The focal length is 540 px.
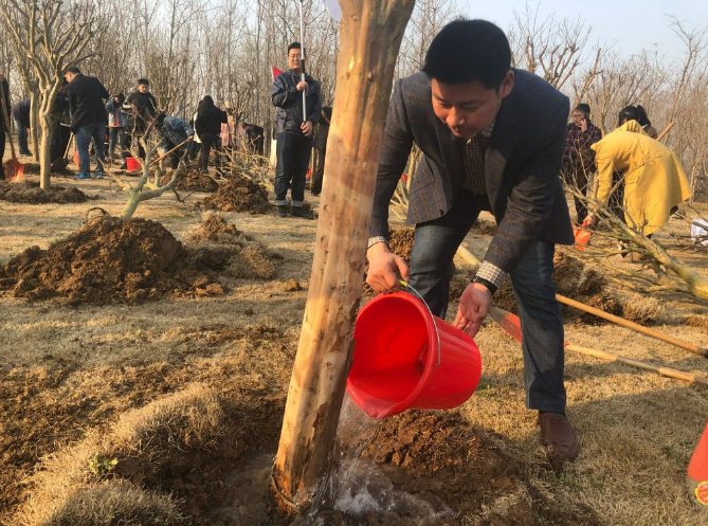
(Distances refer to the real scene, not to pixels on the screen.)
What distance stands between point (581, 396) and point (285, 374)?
5.54 ft

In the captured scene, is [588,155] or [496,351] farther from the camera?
[588,155]

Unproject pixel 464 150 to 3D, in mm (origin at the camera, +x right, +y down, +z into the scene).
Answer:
(441, -450, 2146)

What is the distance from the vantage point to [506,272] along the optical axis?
6.93 feet

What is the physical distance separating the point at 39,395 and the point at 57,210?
5.22 m

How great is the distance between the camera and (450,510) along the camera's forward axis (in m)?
2.07

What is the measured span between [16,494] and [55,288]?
2418 mm

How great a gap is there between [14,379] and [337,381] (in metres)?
1.92

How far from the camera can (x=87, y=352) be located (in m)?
3.09

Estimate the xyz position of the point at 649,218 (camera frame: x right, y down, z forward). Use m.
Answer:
(3.31, -0.50, 6.00)

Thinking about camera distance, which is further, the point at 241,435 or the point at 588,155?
the point at 588,155

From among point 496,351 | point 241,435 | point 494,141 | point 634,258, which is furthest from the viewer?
point 634,258

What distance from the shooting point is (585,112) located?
7.94 meters

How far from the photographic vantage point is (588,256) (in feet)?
15.1

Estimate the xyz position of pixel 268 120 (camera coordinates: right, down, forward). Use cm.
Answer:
(-338, -563, 2109)

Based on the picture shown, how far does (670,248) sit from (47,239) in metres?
5.91

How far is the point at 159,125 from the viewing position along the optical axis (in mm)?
10953

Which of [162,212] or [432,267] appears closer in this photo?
[432,267]

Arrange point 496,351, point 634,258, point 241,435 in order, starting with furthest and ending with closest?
point 634,258 → point 496,351 → point 241,435

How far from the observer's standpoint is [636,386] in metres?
3.21

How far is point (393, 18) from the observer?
1.45m

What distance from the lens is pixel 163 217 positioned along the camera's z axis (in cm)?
724

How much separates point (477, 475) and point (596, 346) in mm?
2152
